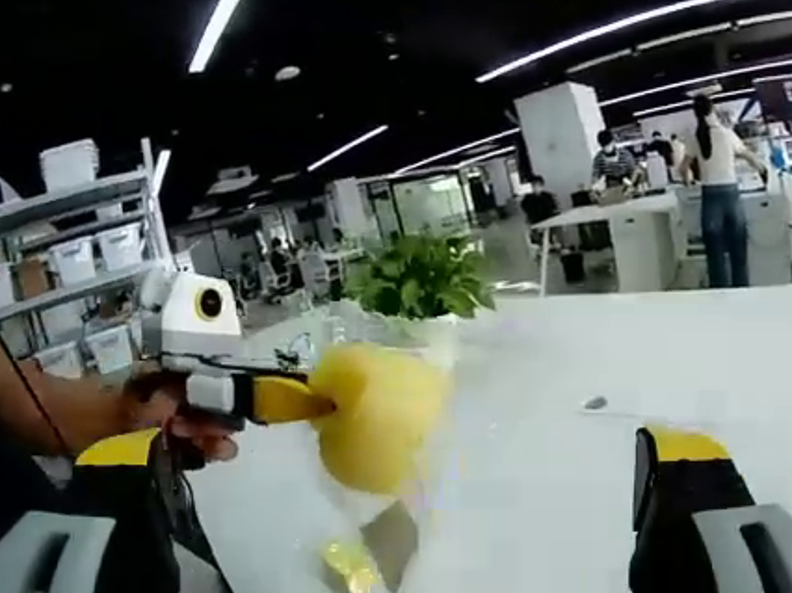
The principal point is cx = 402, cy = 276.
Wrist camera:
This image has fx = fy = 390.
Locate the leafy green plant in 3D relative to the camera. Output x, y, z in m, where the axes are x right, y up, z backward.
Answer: (0.056, -0.025, -0.898)
